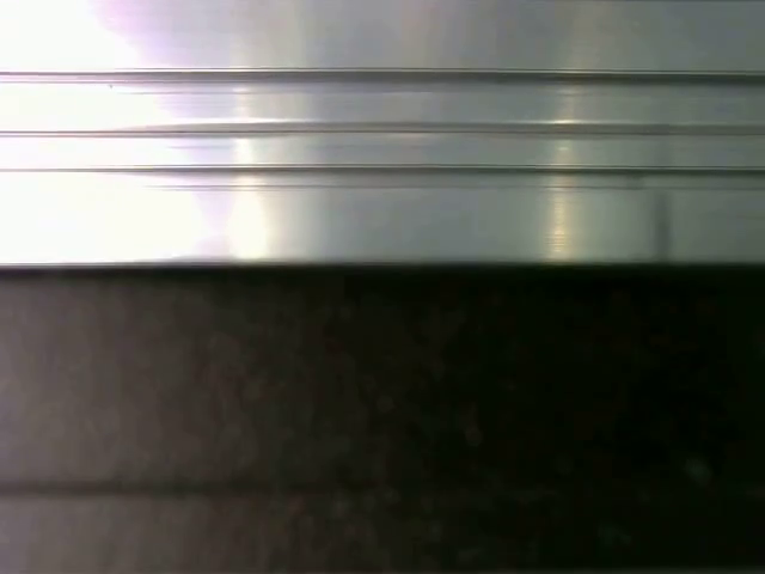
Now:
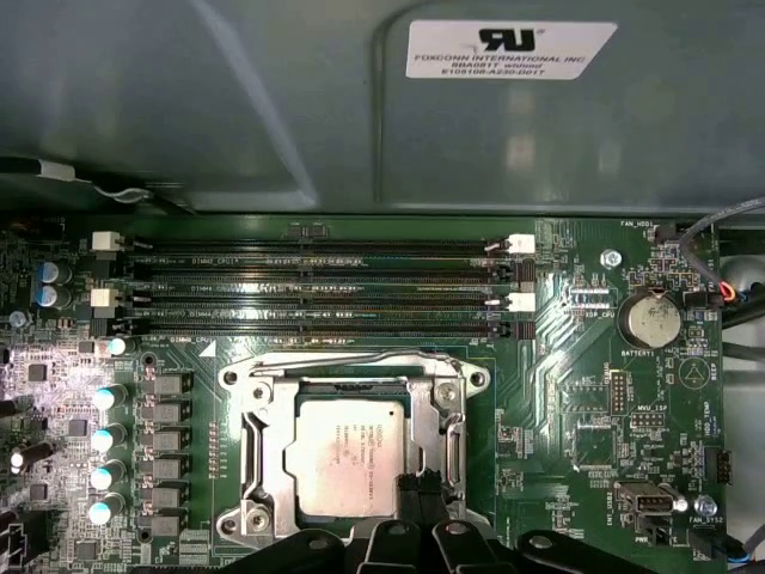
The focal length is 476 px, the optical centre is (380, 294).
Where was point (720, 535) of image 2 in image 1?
out of view
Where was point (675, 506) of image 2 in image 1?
out of view
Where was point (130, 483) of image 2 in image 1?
out of view
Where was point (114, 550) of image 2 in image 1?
out of view
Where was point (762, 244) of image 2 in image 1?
out of view
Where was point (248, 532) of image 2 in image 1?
out of view
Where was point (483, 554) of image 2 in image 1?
on the gripper
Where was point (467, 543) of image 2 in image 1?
on the gripper
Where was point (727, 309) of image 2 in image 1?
out of view
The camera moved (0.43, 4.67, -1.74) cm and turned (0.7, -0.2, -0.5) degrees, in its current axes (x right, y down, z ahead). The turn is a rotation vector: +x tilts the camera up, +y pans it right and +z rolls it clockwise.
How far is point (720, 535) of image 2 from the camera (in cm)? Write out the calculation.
In image 1: out of view, so can't triangulate
Depth by eye ≈ 17.2 cm
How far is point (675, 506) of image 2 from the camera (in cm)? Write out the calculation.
In image 1: out of view, so can't triangulate
Depth by eye ≈ 16.7 cm
